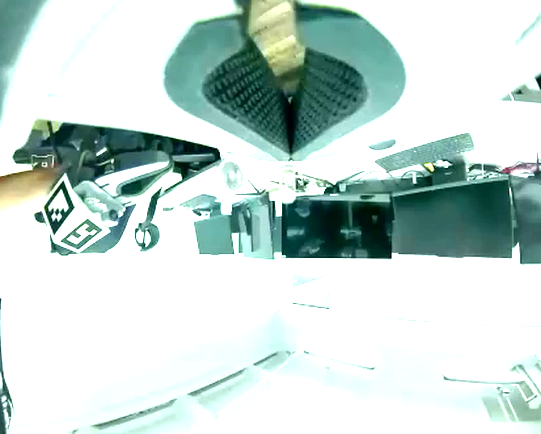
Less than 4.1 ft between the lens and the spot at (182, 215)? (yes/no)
no
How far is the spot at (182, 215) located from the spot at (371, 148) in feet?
Best guess: 8.7 ft.
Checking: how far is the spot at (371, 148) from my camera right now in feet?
Estimated at 2.4 ft.
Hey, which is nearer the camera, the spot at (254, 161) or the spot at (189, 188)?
The spot at (254, 161) is in front.
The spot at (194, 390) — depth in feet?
The camera is 7.7 ft from the spot at (194, 390).
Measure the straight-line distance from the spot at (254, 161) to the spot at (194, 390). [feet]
I'd say 11.5 ft.
